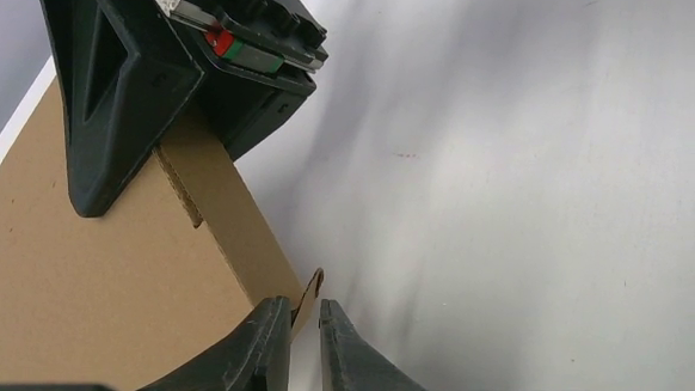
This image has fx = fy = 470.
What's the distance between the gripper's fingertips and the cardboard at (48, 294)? About 0.132 metres
